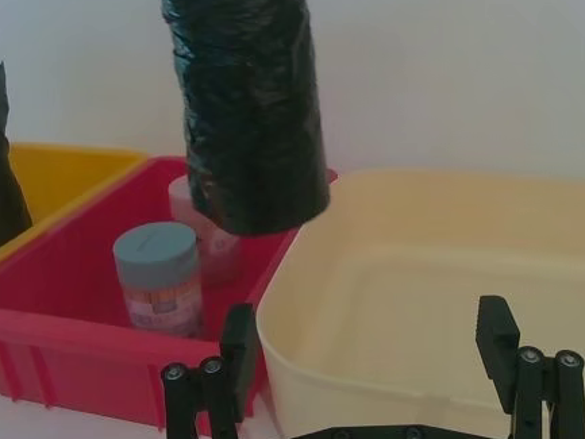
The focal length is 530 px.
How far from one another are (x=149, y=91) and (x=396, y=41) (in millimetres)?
260

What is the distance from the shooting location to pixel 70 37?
0.554 metres

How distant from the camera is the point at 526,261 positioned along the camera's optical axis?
1.406 feet

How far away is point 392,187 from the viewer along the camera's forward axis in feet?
1.452

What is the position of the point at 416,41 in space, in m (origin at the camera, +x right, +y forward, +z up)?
(0.109, 0.450, 0.156)

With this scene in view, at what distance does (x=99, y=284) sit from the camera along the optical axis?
0.426m

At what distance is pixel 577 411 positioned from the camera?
12.7cm

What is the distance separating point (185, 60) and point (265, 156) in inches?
1.49

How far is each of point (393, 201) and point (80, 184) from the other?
1.016 ft

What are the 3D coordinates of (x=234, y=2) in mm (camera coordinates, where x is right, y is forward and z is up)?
(-16, 149, 62)

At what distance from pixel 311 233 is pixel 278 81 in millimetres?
209

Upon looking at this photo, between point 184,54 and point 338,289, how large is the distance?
11.10 inches

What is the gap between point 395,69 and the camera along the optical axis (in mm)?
470

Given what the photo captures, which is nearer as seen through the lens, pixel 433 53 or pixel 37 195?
pixel 433 53

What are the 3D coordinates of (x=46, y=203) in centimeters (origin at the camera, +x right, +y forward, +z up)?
(-24.6, 55.8, 1.7)

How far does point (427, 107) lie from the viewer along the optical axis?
47.7 cm

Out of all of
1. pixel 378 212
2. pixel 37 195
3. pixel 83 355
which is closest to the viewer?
pixel 83 355

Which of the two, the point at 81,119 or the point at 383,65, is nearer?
the point at 383,65

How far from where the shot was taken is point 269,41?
0.515 feet

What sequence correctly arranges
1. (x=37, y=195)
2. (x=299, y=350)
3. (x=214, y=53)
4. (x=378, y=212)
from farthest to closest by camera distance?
(x=37, y=195) → (x=378, y=212) → (x=299, y=350) → (x=214, y=53)

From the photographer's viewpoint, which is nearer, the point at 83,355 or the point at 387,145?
the point at 83,355

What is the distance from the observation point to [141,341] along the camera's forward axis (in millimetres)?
277

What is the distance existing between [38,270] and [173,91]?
0.814 ft
